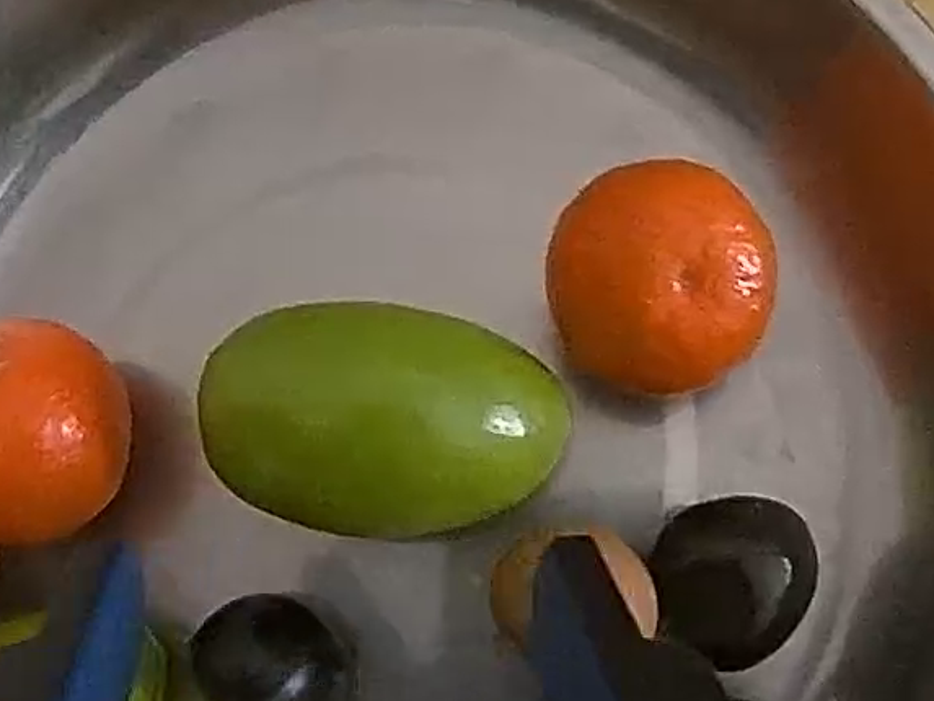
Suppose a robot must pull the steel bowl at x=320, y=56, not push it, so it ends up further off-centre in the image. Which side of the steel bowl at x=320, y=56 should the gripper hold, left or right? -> left
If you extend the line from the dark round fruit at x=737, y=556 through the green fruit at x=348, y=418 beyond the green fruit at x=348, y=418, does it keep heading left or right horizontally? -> left
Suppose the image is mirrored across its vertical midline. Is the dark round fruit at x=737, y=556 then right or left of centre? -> left
